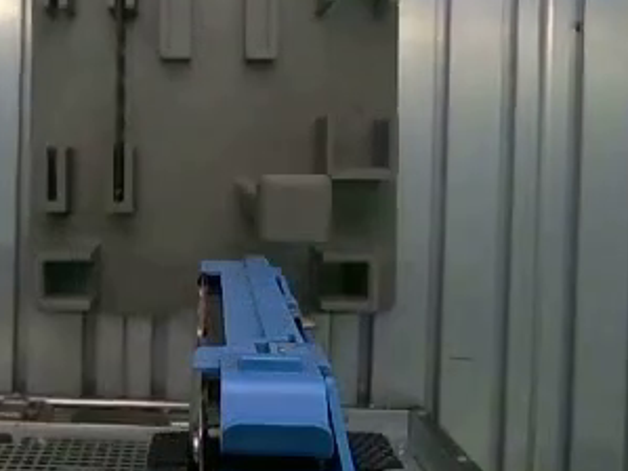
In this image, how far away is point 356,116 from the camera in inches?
18.82

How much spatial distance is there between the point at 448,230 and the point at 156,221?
0.558 feet

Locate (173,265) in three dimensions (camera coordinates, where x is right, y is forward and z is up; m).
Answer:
(-0.080, 0.473, -0.017)

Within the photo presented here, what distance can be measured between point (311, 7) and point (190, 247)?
0.153 metres

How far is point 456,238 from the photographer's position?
0.504m

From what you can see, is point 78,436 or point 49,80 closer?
point 78,436

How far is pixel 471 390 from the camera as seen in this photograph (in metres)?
0.514

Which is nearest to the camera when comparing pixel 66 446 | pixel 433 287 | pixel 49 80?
pixel 66 446

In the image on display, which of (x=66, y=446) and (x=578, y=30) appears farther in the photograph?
(x=578, y=30)

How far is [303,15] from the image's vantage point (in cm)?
46.8

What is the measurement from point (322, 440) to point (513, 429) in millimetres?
410

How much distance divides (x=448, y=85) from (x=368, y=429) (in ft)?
0.666

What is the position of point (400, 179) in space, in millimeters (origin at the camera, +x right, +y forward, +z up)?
(49, 496, 33)

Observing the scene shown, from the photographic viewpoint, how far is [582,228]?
0.515m

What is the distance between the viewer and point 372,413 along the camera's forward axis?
49.7 cm

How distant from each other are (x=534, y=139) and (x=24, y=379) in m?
0.329

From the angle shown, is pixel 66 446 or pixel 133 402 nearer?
pixel 66 446

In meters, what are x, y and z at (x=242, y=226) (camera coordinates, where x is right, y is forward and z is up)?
(-0.041, 0.477, 0.006)

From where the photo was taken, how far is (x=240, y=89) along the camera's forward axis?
46.7 centimetres

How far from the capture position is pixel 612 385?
52.7 centimetres

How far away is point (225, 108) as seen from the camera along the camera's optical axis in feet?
1.532

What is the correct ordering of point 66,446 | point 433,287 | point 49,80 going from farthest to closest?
point 433,287
point 49,80
point 66,446

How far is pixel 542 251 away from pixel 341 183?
12.8 cm
